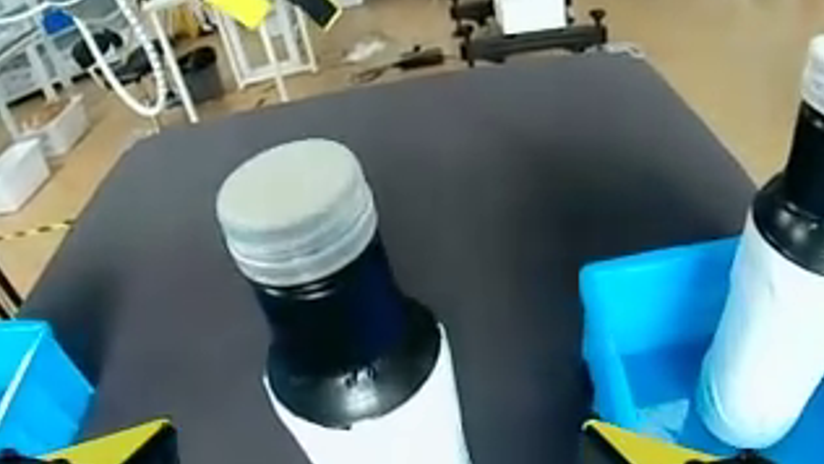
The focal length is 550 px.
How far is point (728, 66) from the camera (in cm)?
211.5
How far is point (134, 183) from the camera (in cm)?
59.4
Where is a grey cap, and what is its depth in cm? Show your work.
Location: (295, 209)
Edge pixels: (224, 237), (367, 190)
Size in the image = sqrt((367 - 224)^2 + (237 - 190)^2) = 151 px
Physical size: about 3.8 cm
Depth = focal length * physical size / size in the image = 550 * 3.8 / 151 = 13.8 cm
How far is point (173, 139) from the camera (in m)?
0.665
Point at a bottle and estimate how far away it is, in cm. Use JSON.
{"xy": [361, 374], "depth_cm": 15.8}
